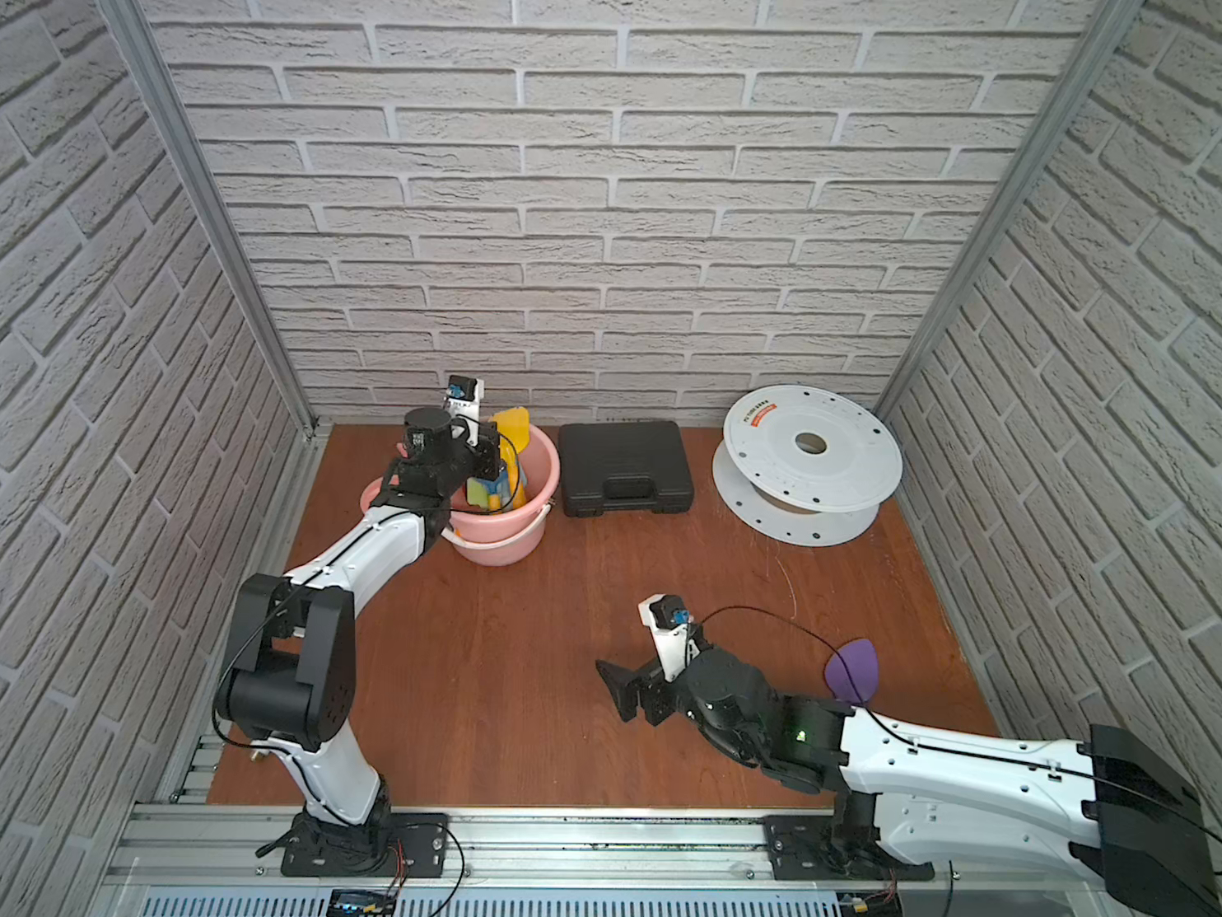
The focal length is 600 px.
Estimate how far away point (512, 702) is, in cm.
87.5
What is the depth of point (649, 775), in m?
0.81
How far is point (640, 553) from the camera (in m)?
1.04
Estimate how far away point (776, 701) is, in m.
0.61
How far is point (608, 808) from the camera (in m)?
0.80
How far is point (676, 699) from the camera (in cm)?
67.0
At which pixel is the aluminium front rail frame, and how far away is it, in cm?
(790, 892), 72.8 cm
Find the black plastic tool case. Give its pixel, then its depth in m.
(632, 464), 1.102 m
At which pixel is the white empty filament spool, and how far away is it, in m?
(810, 466), 1.038 m
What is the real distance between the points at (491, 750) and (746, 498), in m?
0.62
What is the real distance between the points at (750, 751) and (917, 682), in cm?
44.1
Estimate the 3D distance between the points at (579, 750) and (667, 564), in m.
0.34
